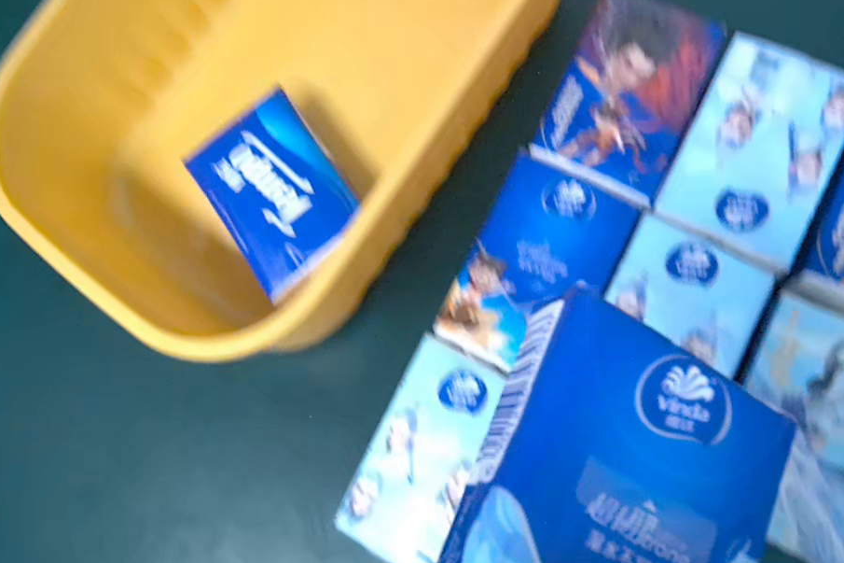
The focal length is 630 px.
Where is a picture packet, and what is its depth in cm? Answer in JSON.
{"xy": [281, 195], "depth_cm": 26.1}
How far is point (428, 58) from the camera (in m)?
0.297
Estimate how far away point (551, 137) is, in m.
0.250
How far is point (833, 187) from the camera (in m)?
0.238
